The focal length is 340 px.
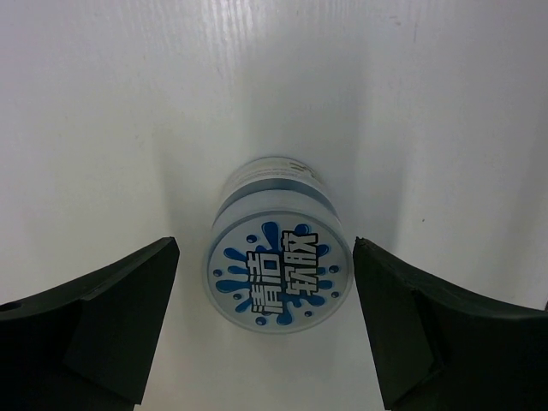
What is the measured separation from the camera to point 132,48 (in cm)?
16.4

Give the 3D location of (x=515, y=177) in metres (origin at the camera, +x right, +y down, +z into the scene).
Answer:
(0.141, -0.017, 0.197)

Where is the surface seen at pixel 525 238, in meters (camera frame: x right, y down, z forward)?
(0.160, 0.021, 0.215)

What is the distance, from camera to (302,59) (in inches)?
6.61

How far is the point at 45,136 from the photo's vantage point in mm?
180

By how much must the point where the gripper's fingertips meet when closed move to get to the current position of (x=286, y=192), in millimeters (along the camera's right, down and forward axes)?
(11, -24, -6)

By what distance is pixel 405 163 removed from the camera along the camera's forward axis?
19.2cm

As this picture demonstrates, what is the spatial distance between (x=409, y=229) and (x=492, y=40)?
0.361 ft

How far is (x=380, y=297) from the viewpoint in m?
0.114

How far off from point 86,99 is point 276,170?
106mm

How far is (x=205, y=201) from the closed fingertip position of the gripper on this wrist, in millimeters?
64

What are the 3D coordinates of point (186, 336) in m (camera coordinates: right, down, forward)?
(-0.066, 0.095, 0.242)

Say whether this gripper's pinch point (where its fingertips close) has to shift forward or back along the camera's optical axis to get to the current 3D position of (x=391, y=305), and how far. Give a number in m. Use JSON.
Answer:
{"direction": "back", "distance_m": 0.047}

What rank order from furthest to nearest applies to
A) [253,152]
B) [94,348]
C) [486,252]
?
[486,252], [253,152], [94,348]

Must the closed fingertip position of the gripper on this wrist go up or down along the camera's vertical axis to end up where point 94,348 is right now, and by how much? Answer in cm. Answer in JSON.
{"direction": "down", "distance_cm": 1.8}

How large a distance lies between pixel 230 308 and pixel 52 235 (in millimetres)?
135

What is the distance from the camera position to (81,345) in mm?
80

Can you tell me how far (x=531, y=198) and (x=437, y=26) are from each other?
0.120 meters

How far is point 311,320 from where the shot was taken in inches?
5.86

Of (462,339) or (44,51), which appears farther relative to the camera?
(44,51)

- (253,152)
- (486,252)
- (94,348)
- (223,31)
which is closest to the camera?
(94,348)

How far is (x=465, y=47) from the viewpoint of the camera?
6.58 inches

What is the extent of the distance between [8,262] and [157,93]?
0.151m

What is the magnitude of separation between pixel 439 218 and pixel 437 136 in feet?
0.172

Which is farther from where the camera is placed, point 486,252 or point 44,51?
point 486,252

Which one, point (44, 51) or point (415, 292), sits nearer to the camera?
point (415, 292)

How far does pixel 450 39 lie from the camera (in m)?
0.166
